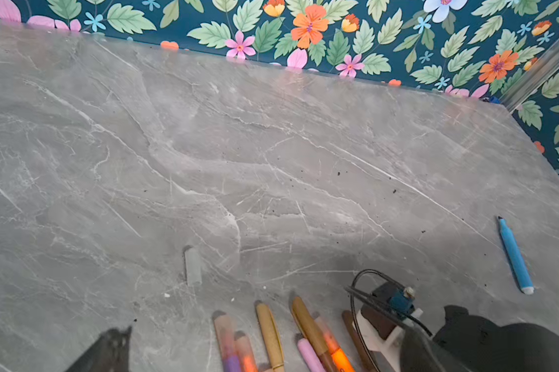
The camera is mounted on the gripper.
Query: moving the gripper 400 mm forward: do the fingertips end up short of the small grey stub? Answer in JSON.
Result: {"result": false}
Query: Are the gripper's fingertips right or left of the small grey stub from this viewpoint? Answer in JSON.
Result: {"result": "right"}
